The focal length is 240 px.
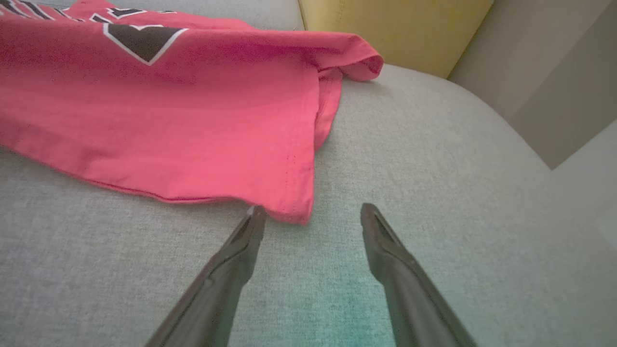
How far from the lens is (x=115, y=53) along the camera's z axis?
154 millimetres

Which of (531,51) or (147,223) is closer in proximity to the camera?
(147,223)

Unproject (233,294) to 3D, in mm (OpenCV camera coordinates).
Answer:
(-24, 32, 74)

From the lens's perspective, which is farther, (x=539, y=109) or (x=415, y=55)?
(x=415, y=55)

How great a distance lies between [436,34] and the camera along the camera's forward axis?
444 millimetres

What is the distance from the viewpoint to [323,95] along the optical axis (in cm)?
22.8

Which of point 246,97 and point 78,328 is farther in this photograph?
point 246,97

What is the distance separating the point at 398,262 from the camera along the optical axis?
0.078 meters

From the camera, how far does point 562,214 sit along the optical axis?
0.712 ft

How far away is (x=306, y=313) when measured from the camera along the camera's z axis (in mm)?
120

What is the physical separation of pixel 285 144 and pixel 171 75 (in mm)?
103

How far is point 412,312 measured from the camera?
63 mm

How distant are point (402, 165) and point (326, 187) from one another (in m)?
0.076

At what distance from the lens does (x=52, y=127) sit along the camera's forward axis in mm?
136

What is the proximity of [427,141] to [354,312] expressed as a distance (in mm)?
182

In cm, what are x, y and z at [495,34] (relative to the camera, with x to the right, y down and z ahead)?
(35.5, -30.2, 43.4)

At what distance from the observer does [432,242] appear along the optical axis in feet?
0.525

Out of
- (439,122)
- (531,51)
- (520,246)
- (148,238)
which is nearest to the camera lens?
(148,238)

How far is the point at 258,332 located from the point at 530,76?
1.782ft

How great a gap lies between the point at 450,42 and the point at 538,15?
137 mm

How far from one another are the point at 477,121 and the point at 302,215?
0.293 metres

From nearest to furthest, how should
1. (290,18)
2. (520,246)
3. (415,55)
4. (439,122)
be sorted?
(520,246)
(439,122)
(415,55)
(290,18)

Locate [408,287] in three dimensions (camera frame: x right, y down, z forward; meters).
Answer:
(0.029, 0.028, 0.069)
